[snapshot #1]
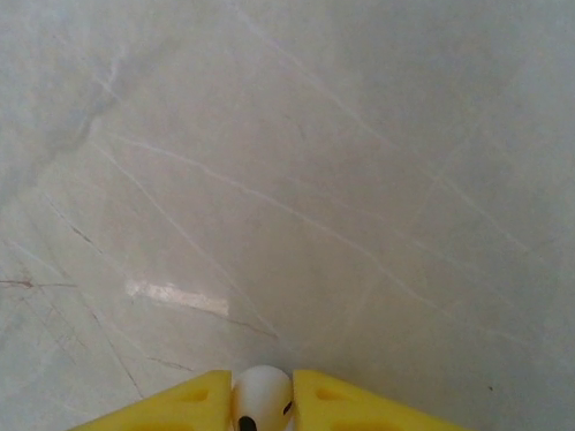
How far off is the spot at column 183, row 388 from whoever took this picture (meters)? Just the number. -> 0.080
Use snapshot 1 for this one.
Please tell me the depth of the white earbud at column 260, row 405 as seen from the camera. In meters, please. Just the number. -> 0.088
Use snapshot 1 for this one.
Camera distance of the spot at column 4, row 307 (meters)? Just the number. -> 0.109
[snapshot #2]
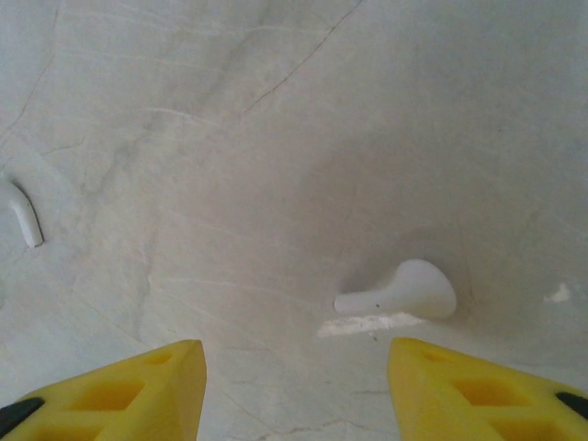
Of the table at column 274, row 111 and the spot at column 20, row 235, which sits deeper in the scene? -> spot at column 20, row 235
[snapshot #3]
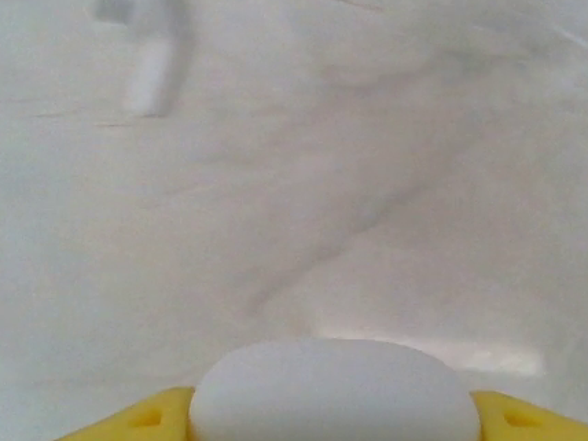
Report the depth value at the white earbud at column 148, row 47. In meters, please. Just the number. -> 0.137
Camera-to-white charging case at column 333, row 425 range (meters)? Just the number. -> 0.073
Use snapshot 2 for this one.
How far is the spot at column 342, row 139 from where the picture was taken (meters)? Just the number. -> 0.090
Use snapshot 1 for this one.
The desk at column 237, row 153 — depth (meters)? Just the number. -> 0.081
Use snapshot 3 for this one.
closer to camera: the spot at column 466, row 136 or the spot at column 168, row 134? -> spot at column 466, row 136
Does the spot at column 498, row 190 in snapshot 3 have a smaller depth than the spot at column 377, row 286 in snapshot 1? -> No.
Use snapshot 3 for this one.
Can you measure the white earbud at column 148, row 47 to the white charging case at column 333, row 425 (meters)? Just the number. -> 0.104
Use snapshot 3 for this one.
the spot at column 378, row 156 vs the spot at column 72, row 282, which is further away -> spot at column 72, row 282
